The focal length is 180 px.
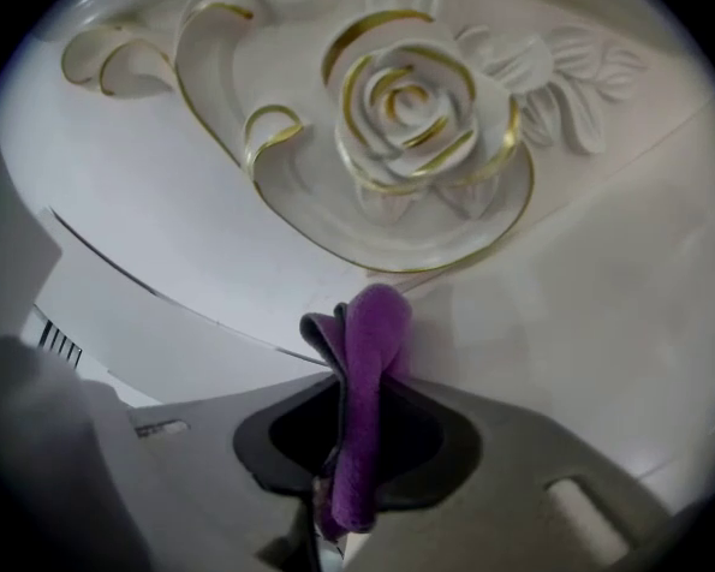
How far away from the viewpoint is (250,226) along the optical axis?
0.513 feet

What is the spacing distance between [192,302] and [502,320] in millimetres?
553

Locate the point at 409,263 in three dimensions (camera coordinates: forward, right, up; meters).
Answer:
(0.110, 0.032, 0.014)

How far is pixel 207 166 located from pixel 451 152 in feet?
0.565

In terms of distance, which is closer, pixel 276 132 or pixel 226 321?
pixel 276 132

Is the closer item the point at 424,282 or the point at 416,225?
the point at 416,225

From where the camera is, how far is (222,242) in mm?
177

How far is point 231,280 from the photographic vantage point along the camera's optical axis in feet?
0.794

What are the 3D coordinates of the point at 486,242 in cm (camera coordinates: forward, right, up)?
(8.8, 7.3, 2.5)

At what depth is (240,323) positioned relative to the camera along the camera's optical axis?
1.341ft

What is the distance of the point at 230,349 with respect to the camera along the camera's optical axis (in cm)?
44.4

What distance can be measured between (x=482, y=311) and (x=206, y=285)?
0.387m

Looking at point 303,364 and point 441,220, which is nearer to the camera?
point 441,220

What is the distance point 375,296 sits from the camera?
0.105m

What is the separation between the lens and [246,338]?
0.487 metres

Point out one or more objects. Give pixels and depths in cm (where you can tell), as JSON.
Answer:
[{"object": "rose carving", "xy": [406, 95]}, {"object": "cloth", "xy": [377, 323], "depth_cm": 10.0}]

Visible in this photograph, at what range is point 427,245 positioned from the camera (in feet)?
0.326

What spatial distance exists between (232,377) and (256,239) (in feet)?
1.505
